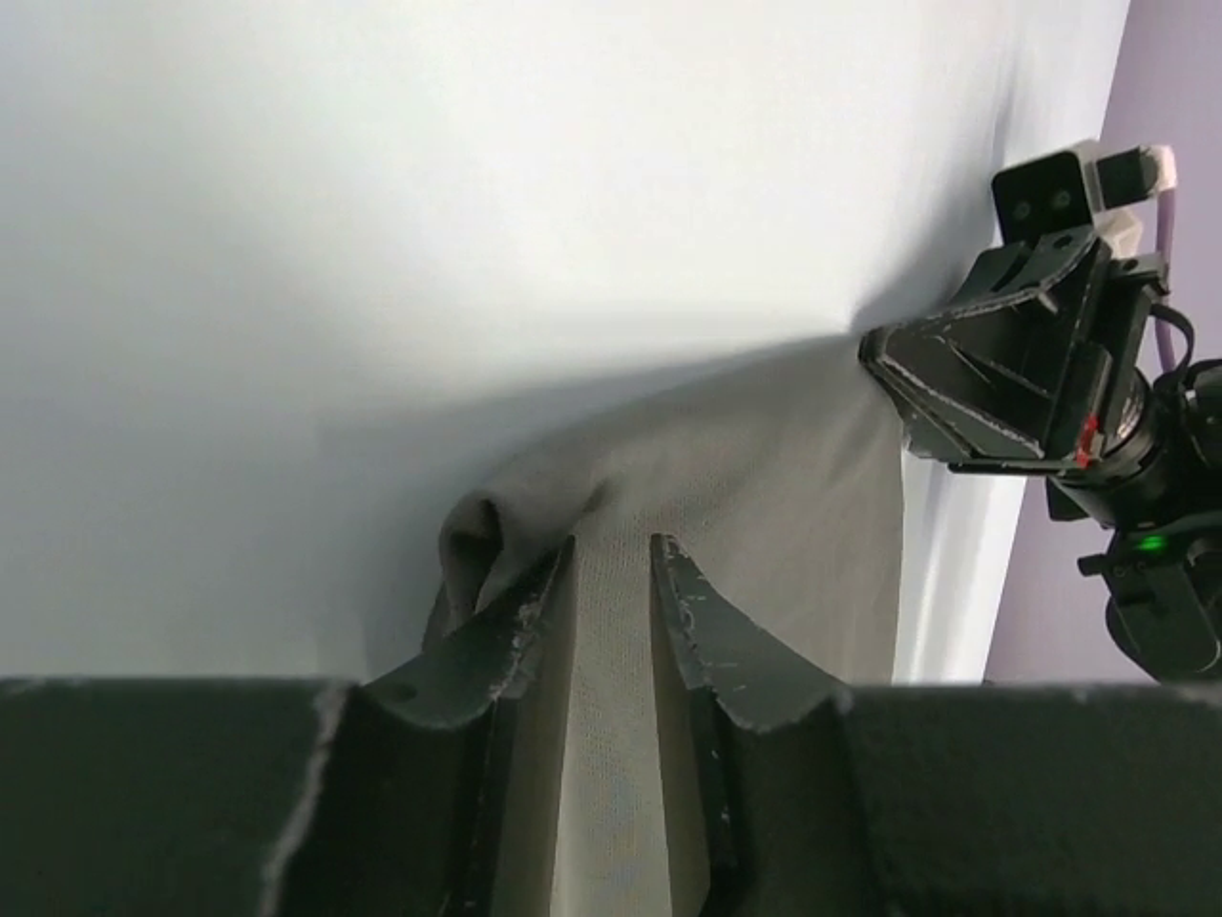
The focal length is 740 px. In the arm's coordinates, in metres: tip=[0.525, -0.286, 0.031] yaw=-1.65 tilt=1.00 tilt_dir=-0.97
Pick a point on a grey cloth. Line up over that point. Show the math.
Grey cloth: at (766, 463)
Where the gripper would land: (572, 532)
Error right in the picture ≈ 0.083 m
Error up in the picture ≈ -0.006 m (measured parallel to the ground, though from here the point appears above the landing spot)
Picture right, in the arm's axes = (cos(yaw), sin(yaw)) = (cos(-1.65), sin(-1.65)) = (-0.079, -0.997)
Picture up, in the arm's axes = (-sin(yaw), cos(yaw)) = (0.997, -0.079)
Move = error right * picture right + error up * picture up = 0.083 * (-0.079, -0.997) + (-0.006) * (0.997, -0.079) = (-0.013, -0.082) m
New position = tip + move = (0.525, -0.286) + (-0.013, -0.082) = (0.512, -0.368) m
Length of the move = sqrt((-0.013)^2 + (-0.082)^2) = 0.083 m
Lined up before moving (within 0.02 m)? 0.083 >= 0.02, so no
